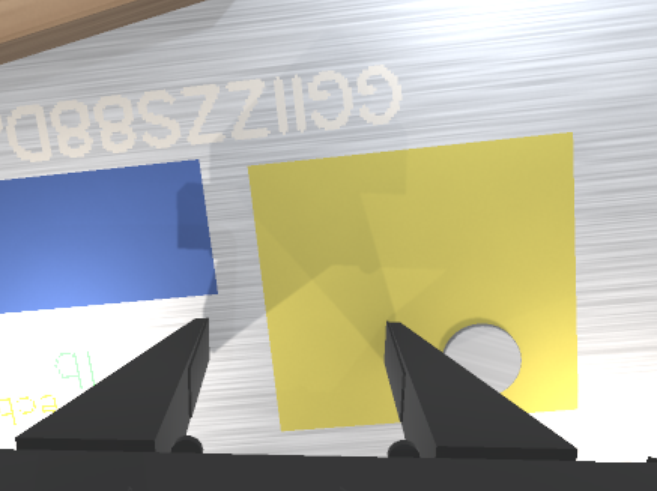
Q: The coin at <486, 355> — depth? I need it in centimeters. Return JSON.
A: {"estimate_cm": 16.9}
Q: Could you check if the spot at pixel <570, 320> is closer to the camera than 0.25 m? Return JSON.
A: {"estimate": true}
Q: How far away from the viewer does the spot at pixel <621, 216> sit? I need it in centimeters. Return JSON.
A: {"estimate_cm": 16.3}
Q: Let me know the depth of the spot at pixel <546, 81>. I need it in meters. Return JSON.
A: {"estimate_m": 0.154}
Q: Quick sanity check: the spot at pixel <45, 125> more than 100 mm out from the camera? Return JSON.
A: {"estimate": true}
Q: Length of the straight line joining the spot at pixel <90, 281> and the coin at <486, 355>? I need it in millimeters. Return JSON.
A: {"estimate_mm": 103}
